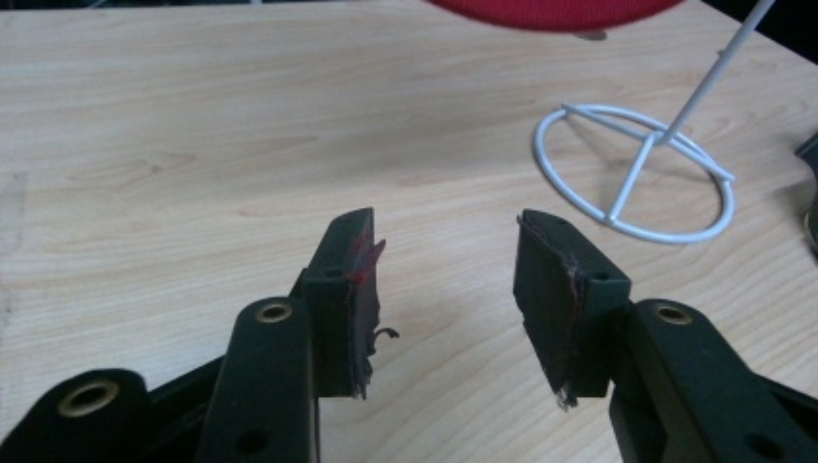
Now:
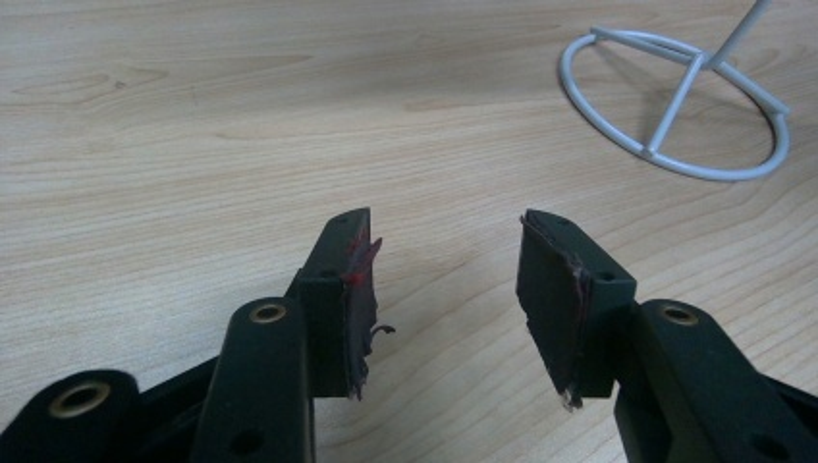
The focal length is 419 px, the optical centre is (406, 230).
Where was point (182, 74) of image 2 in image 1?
[208, 157]
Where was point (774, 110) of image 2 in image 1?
[722, 177]
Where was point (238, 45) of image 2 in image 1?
[255, 129]
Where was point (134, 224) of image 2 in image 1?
[171, 295]
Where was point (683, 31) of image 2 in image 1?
[645, 103]
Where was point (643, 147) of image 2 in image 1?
[605, 215]
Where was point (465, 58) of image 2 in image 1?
[451, 135]
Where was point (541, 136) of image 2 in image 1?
[516, 206]
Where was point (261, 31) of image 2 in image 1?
[274, 115]
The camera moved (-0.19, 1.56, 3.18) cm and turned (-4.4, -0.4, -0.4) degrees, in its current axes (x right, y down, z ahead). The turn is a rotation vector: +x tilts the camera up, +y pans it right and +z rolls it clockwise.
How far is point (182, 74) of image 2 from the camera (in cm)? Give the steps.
In image 1: (208, 157)
Lens distortion: small
Corrected for the turn = (208, 157) rotated by (4.4, 0.4, 0.4) degrees = (209, 122)
Parallax in y = 122 − 74 = 48 px
Pixels from centre = 122 − 230 = -108 px
Depth = (focal length × move down − pixels from centre × move ahead) ÷ parallax = (419 × 1.56 − (-108) × 3.18) ÷ 48 = (653.64 − (-343.44)) ÷ 48 = 997.08 ÷ 48 = 20.8 cm
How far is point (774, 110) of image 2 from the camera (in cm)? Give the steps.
In image 1: (722, 177)
Lens distortion: small
Corrected for the turn = (722, 177) rotated by (4.4, 0.4, 0.4) degrees = (731, 146)
Parallax in x = 731 − 774 = -43 px
Pixels from centre = 731 − 406 = 325 px
Depth = (focal length × move right − pixels from centre × move ahead) ÷ parallax = (419 × (-0.19) − 325 × 3.18) ÷ (-43) = (-79.61 − 1033.5) ÷ (-43) = -1113.11 ÷ (-43) = 25.9 cm
